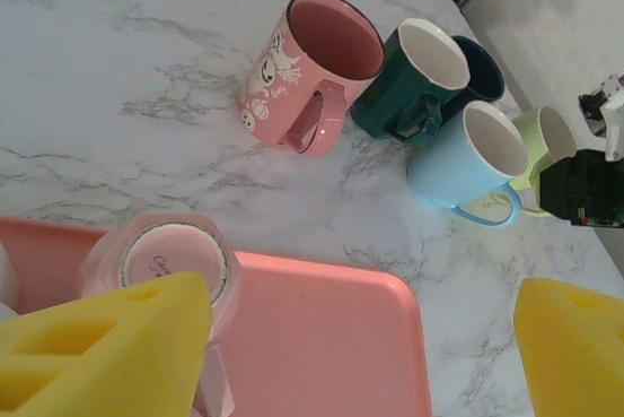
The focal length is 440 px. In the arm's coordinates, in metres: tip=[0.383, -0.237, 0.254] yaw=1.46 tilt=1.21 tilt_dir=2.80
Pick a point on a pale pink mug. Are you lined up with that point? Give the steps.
Pale pink mug: at (169, 259)
Spot straight below the gripper: (156, 407)
Error right in the picture ≈ -0.028 m (as if seen from straight overhead; perspective puts the point's pixel right of the landing spot)
Error up in the picture ≈ 0.048 m
Picture right, in the arm's axes = (cos(yaw), sin(yaw)) = (cos(1.46), sin(1.46)) = (0.111, 0.994)
Picture up, in the arm's axes = (-sin(yaw), cos(yaw)) = (-0.994, 0.111)
Move = error right × picture right + error up × picture up = -0.028 × (0.111, 0.994) + 0.048 × (-0.994, 0.111) = (-0.051, -0.023) m
Goal = tip + move = (0.383, -0.237) + (-0.051, -0.023) = (0.332, -0.260) m
Distance to move = √((-0.051)² + (-0.023)²) = 0.056 m
Lined up (within 0.02 m)? 0.056 ≥ 0.02, so no
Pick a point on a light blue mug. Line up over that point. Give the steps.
Light blue mug: at (468, 157)
Spot straight below the gripper: (156, 407)
Error right in the picture ≈ 0.197 m
Error up in the picture ≈ 0.205 m
Picture right, in the arm's axes = (cos(yaw), sin(yaw)) = (cos(1.46), sin(1.46)) = (0.111, 0.994)
Picture up, in the arm's axes = (-sin(yaw), cos(yaw)) = (-0.994, 0.111)
Move = error right × picture right + error up × picture up = 0.197 × (0.111, 0.994) + 0.205 × (-0.994, 0.111) = (-0.182, 0.219) m
Goal = tip + move = (0.383, -0.237) + (-0.182, 0.219) = (0.201, -0.018) m
Distance to move = √((-0.182)² + 0.219²) = 0.285 m
Lined up to begin with (within 0.02 m)? 0.285 ≥ 0.02, so no
